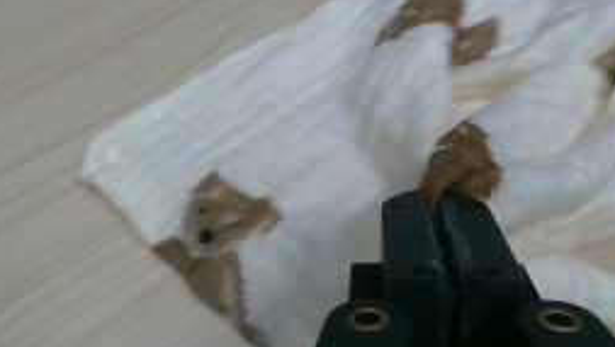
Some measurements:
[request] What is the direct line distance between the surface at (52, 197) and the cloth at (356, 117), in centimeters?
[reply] about 11.7 cm
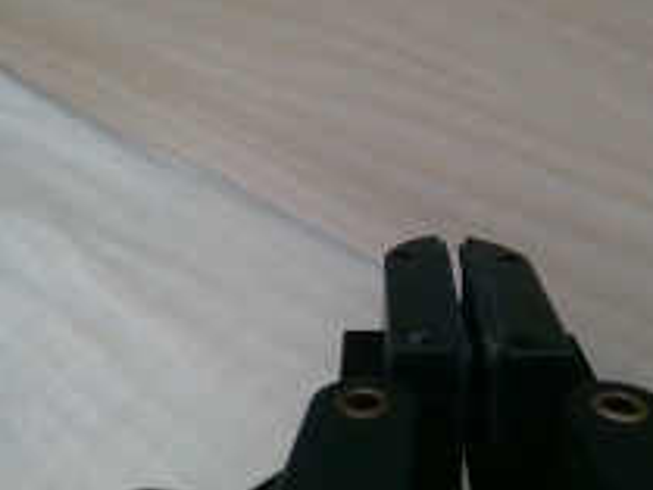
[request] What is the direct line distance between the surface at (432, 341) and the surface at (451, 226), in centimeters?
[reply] about 8.4 cm
